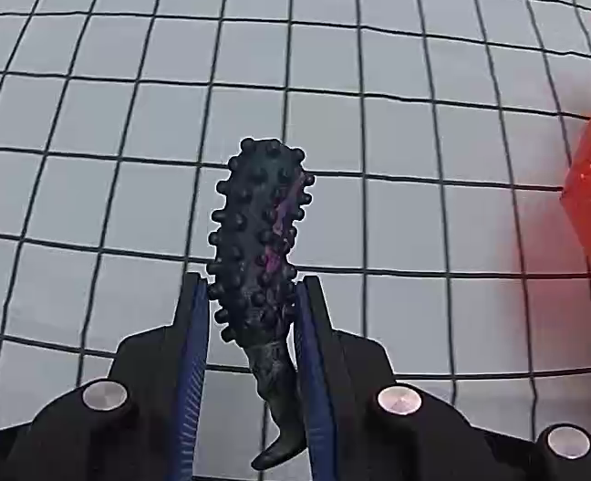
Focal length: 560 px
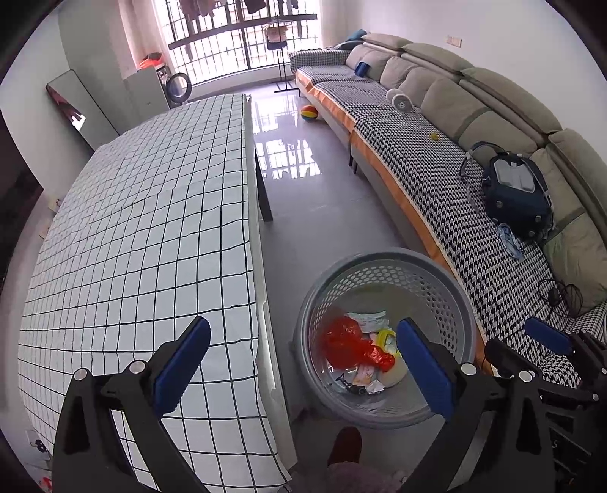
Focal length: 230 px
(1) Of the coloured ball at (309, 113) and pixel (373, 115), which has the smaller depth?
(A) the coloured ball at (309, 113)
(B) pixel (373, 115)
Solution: B
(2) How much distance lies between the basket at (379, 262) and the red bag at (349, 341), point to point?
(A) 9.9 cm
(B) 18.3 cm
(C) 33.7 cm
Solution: B
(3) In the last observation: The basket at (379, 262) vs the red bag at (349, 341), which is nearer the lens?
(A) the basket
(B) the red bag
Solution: A
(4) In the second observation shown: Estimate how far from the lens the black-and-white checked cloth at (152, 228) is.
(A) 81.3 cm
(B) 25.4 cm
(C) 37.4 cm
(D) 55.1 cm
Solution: C
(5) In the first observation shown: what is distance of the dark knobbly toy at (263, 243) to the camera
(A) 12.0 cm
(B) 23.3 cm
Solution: A
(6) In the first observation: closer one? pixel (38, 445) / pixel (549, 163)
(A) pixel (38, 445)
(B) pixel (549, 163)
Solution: A
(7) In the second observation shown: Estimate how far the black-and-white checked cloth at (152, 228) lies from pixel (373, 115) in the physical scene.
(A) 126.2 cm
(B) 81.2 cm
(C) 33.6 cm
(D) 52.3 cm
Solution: A
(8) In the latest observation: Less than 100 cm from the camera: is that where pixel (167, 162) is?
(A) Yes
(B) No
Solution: A
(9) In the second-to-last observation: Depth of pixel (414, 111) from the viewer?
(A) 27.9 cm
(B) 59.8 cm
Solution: A
